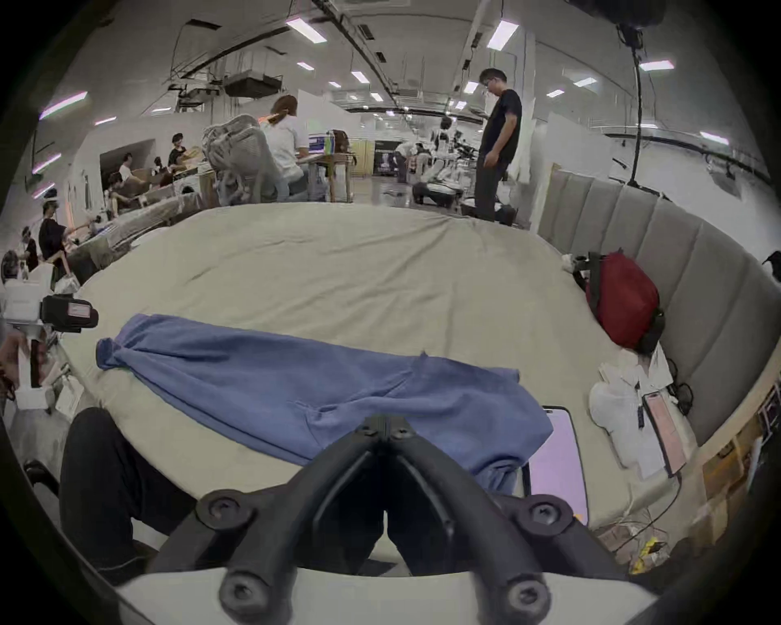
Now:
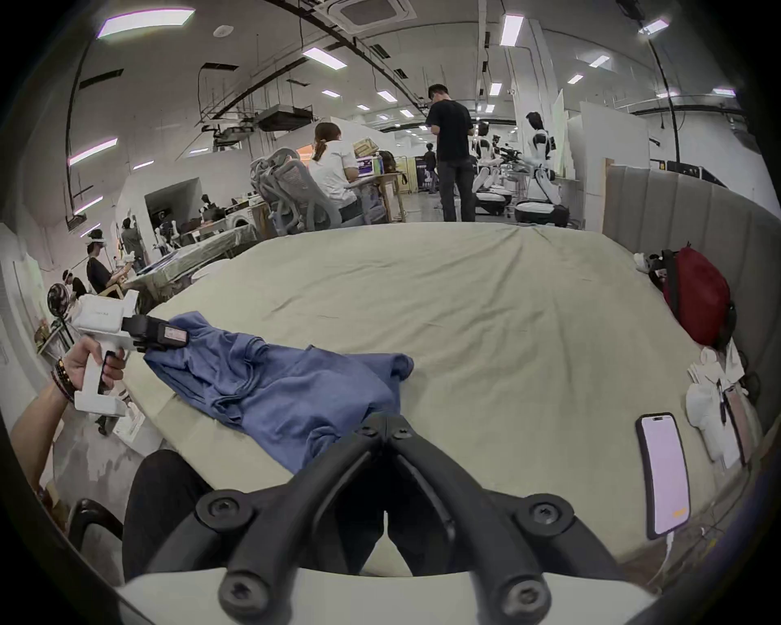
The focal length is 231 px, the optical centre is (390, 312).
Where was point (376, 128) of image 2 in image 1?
[343, 107]
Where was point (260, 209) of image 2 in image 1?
[207, 177]
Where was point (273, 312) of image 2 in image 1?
[191, 280]
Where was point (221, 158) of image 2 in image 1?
[181, 120]
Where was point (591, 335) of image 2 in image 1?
[485, 321]
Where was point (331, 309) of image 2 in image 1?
[239, 279]
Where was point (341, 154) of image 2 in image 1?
[293, 129]
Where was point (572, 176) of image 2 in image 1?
[526, 180]
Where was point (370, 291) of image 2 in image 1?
[278, 265]
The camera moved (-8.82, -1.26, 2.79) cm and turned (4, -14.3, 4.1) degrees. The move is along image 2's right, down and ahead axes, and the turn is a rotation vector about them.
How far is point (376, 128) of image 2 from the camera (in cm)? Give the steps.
Same point in image 1: (343, 107)
Lens distortion: too large to triangulate
Depth ≈ 610.5 cm
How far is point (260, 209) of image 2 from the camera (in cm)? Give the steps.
Same point in image 1: (207, 177)
Lens distortion: too large to triangulate
Depth ≈ 229.3 cm
